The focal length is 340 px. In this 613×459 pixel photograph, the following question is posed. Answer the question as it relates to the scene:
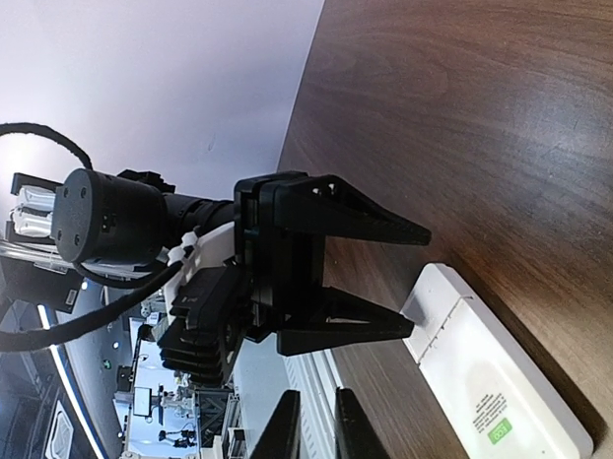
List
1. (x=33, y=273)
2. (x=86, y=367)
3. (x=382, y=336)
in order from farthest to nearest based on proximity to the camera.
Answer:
1. (x=86, y=367)
2. (x=33, y=273)
3. (x=382, y=336)

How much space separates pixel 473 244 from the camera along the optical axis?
17.5 centimetres

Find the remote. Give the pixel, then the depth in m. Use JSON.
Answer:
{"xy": [495, 385], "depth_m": 0.125}

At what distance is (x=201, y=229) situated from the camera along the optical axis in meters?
0.20

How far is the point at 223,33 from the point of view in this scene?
1.851 ft

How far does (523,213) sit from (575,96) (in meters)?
0.07

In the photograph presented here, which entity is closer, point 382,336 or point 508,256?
point 508,256

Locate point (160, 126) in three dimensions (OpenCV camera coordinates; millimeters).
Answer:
(-306, -213, 630)

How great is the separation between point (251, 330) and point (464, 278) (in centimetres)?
13.0

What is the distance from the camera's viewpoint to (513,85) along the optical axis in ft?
0.49

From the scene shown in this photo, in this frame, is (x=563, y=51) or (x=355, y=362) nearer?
(x=563, y=51)

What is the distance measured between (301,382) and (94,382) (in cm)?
508.6

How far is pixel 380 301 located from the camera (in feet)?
0.86

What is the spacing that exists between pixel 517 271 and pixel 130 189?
0.22 m

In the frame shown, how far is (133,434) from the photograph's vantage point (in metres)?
2.77

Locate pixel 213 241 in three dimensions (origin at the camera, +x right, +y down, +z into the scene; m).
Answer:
(-0.048, 0.006, 0.170)

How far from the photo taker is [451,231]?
19.4cm

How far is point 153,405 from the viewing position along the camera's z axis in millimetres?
2917
